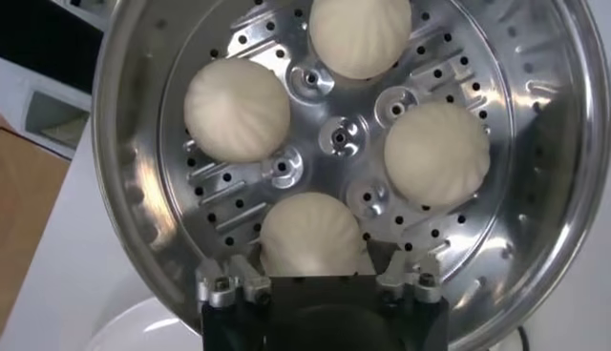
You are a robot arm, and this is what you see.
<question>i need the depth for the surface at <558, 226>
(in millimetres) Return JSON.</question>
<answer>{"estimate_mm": 189}</answer>
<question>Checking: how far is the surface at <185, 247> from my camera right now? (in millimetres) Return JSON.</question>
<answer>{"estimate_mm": 239}</answer>
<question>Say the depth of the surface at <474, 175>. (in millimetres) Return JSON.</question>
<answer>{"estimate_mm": 208}</answer>
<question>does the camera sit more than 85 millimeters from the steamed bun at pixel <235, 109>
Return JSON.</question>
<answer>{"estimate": true}</answer>
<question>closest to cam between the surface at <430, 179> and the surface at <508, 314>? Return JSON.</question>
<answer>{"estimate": "surface at <508, 314>"}</answer>
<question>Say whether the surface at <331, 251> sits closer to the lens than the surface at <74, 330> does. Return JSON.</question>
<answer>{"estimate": true}</answer>
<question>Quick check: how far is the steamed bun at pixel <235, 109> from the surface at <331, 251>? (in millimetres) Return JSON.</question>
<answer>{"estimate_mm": 121}</answer>
